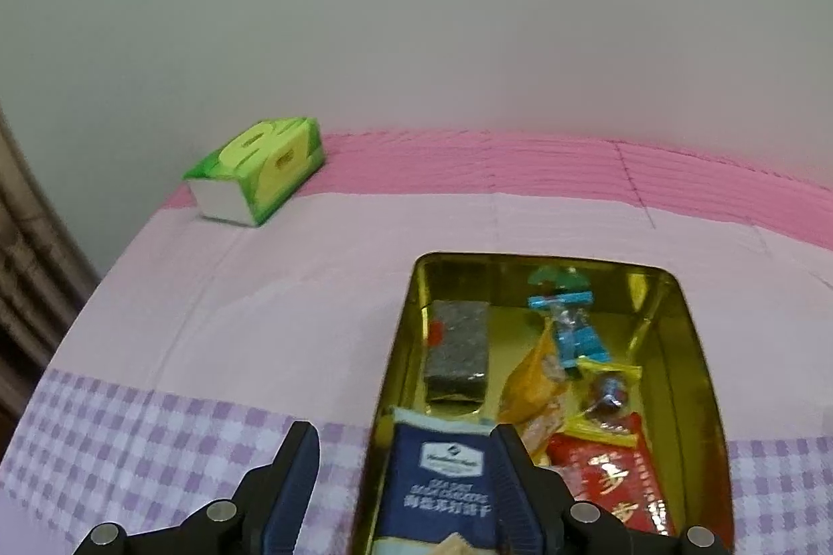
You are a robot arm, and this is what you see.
(1) With only the camera's flash lighting them and equally reflective surfaces, which should I tell someone will look brighter, the green tissue pack located at (x=259, y=176) or the grey bar?
1: the grey bar 2: the green tissue pack
Solution: 1
(2) From the camera's view, the red packet located at (x=614, y=487) is on which side of the green tissue pack located at (x=259, y=176): left or right?
1: left 2: right
Solution: 2
(3) If I put my fingers on the left side of the grey bar, from the camera's view, are they between the grey bar and the green tissue pack located at (x=259, y=176)?
1: yes 2: no
Solution: 1
(4) If someone said the orange packet located at (x=537, y=400) is farther from the camera than the green tissue pack located at (x=259, y=176), would they be right or wrong?
1: right 2: wrong
Solution: 2
(5) If the camera rolled a full turn around its lens axis, which side of the image would the gold tin located at (x=701, y=407) be on, right or left?
1: right 2: left
Solution: 1
